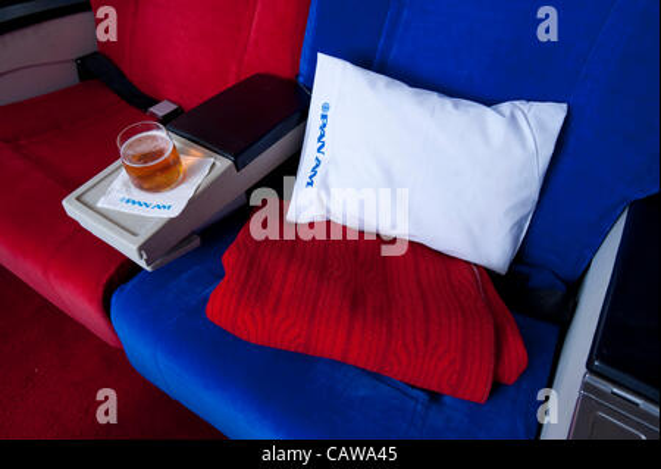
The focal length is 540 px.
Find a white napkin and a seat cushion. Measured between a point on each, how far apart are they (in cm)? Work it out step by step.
White napkin: at (156, 200), depth ≈ 70.5 cm
Seat cushion: at (297, 377), depth ≈ 66.8 cm
Offset in the image plane ≈ 28.8 cm
Depth offset = 70.5 - 66.8 = 3.7 cm
Straight-line distance = sqrt(offset in the image plane^2 + depth offset^2) = sqrt(28.8^2 + 3.7^2) = 29.0 cm
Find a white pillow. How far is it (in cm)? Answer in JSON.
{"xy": [425, 162], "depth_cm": 69.5}
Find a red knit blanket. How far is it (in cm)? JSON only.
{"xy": [372, 312], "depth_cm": 65.7}
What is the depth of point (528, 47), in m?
0.675
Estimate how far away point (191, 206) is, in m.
0.715
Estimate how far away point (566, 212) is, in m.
0.702
